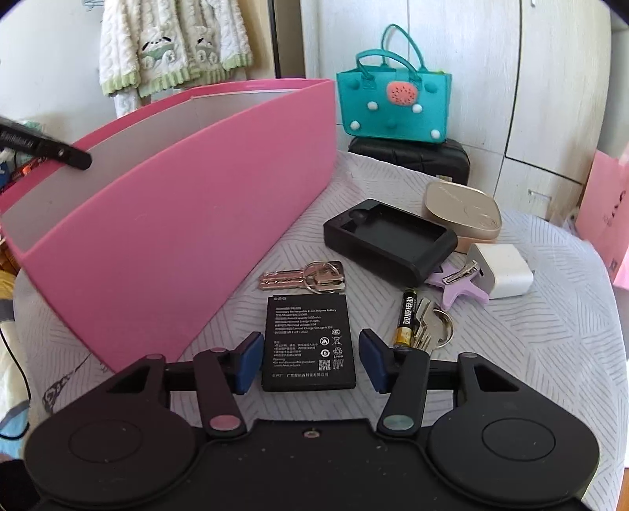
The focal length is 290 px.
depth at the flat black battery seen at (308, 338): 144 mm
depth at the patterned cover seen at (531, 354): 146 mm
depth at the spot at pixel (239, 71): 962 mm
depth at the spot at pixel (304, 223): 254 mm
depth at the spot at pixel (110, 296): 108 mm
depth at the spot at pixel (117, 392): 66 mm
